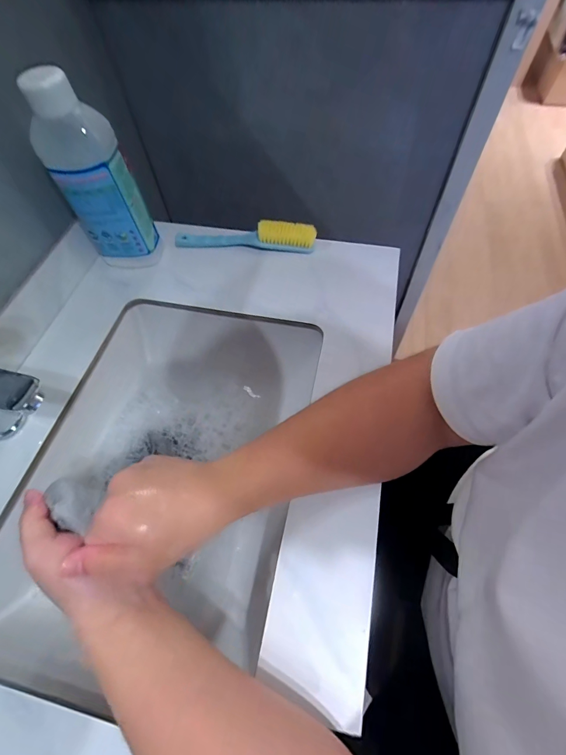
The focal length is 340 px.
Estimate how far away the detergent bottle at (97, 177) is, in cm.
45.4
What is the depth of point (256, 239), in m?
0.526
